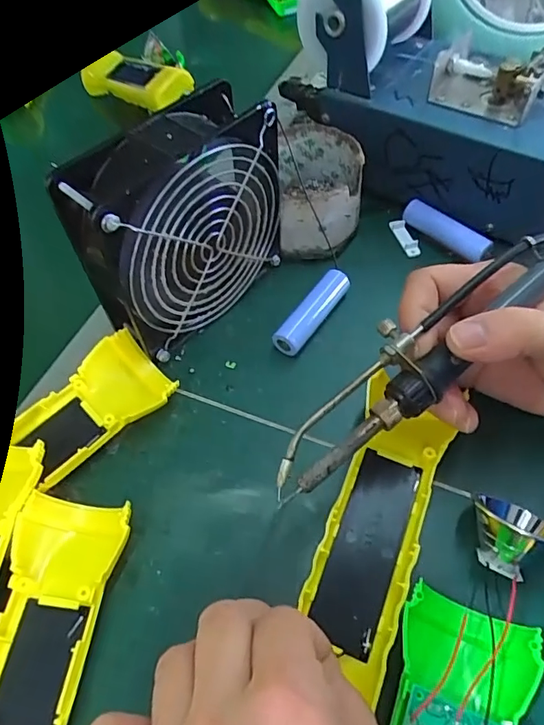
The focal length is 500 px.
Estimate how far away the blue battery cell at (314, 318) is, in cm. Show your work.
Opposite edges: (345, 274), (279, 351)
Physical size ~ 6.5 cm
Apparent size = sqrt((345 - 279)**2 + (351 - 274)**2) = 101 px
Distance = focal length * physical size / apparent size = 500 * 6.5 / 101 = 32.2 cm
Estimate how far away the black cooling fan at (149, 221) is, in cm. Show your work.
Opposite edges: (62, 227), (276, 112)
Physical size ~ 14.0 cm
Apparent size = sqrt((276 - 62)**2 + (227 - 112)**2) = 243 px
Distance = focal length * physical size / apparent size = 500 * 14.0 / 243 = 28.8 cm
